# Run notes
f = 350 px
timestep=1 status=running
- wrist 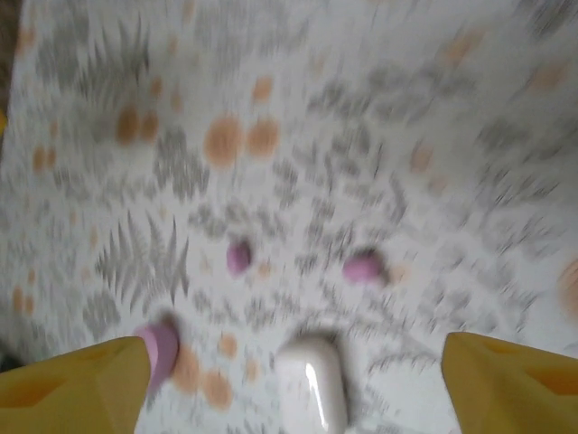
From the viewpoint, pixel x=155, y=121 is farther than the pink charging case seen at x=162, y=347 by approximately 5.7 cm.
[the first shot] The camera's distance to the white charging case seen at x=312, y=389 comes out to 21.2 cm.
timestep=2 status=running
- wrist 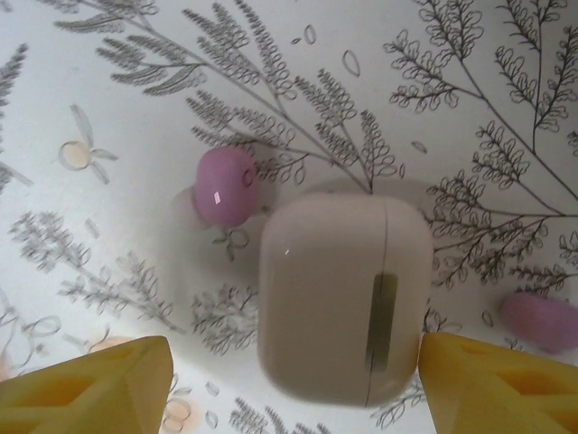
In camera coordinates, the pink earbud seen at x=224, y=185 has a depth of 8.8 cm.
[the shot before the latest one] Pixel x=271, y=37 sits 27.0 cm from the camera.
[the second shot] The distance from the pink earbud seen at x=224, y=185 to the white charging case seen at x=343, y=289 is 3.9 cm.
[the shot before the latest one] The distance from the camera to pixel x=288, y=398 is 21.9 cm.
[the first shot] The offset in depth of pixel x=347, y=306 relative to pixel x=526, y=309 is 5.2 cm.
